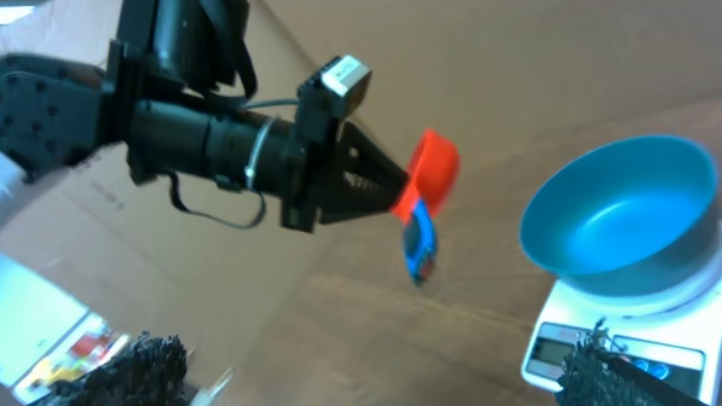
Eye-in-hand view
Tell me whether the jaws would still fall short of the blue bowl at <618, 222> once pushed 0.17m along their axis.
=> Yes
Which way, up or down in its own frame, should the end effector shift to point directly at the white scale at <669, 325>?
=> Down
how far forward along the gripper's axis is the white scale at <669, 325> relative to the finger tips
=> 0.183m
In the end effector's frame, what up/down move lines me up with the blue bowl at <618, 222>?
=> Down: 0.104m
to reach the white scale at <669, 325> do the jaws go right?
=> Yes
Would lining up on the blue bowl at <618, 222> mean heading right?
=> Yes
